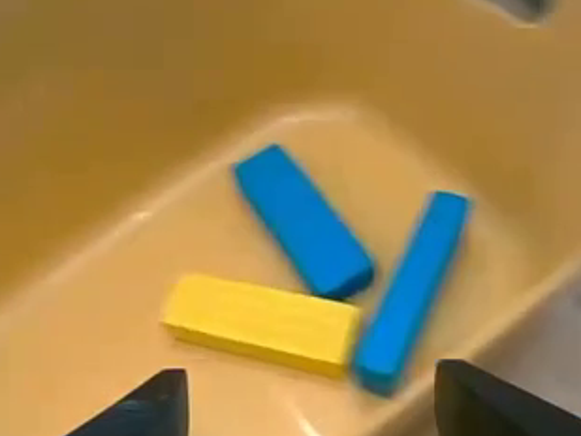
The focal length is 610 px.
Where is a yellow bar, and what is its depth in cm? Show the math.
Location: (260, 320)
Endpoints: (167, 299), (351, 343)
Apparent size = √((351 − 167)² + (343 − 299)²) = 189 px
Physical size ≈ 7.4 cm
Depth = focal length × physical size / apparent size = 610 × 7.4 / 189 = 23.9 cm
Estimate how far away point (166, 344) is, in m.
0.245
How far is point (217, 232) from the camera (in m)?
0.264
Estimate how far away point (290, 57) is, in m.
0.262
